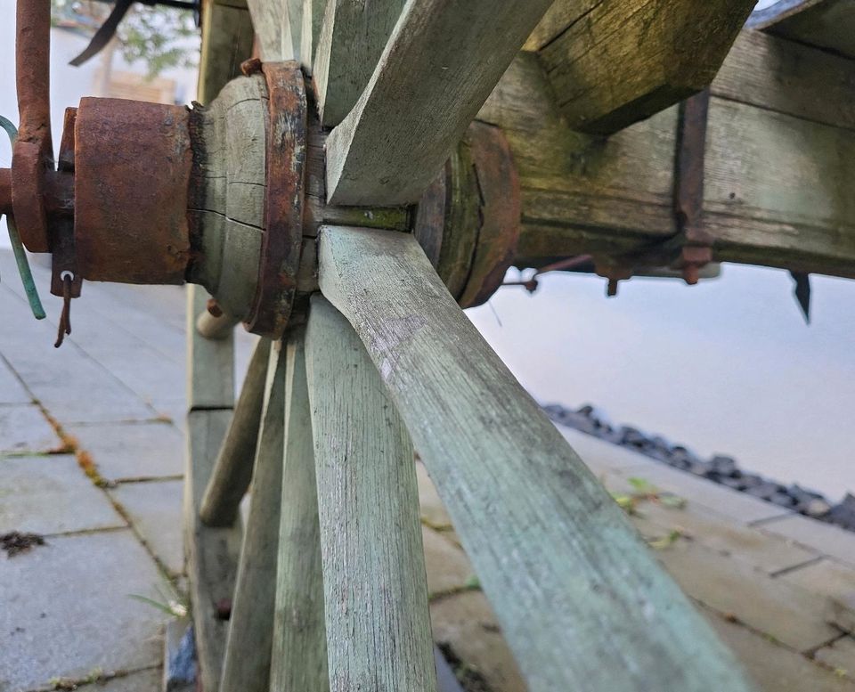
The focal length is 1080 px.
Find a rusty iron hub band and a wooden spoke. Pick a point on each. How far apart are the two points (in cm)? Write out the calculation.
Rusty iron hub band: pixel (281, 197), depth ≈ 80.3 cm
Wooden spoke: pixel (237, 447), depth ≈ 113.9 cm
Gap across the image ≈ 23.7 cm
Depth gap = 113.9 − 80.3 = 33.6 cm
Distance = √(gap across the image² + depth gap²) = √(23.7² + 33.6²) = 41.1 cm
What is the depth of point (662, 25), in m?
0.853
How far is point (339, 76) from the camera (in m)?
0.807
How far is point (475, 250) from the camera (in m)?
0.920
